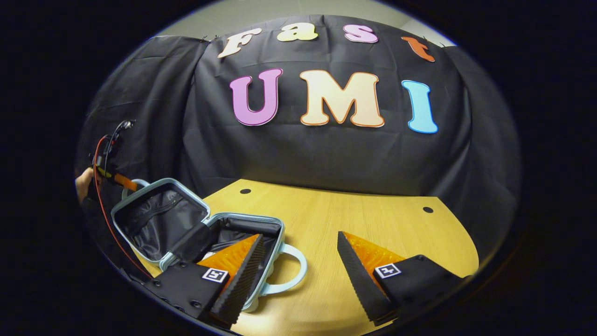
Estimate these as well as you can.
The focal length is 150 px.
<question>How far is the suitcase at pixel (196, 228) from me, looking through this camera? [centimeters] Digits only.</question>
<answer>30.8</answer>
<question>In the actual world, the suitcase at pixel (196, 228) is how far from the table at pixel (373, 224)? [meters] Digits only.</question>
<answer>0.558</answer>
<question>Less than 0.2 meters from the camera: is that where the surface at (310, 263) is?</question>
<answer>no</answer>
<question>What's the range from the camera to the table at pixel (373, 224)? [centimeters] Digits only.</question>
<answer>44.4</answer>
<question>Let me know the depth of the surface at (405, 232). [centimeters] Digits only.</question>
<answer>37.1</answer>
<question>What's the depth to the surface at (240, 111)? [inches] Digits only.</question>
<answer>25.1</answer>
